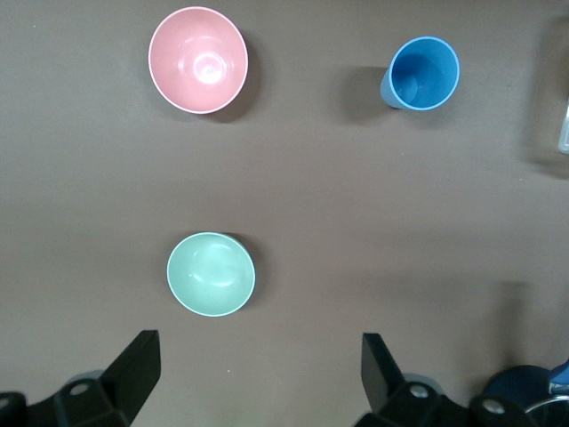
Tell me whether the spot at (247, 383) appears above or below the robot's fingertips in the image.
below
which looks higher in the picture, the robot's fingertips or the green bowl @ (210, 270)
the green bowl @ (210, 270)
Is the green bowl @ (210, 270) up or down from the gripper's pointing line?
down
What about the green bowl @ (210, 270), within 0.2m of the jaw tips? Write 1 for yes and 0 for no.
0
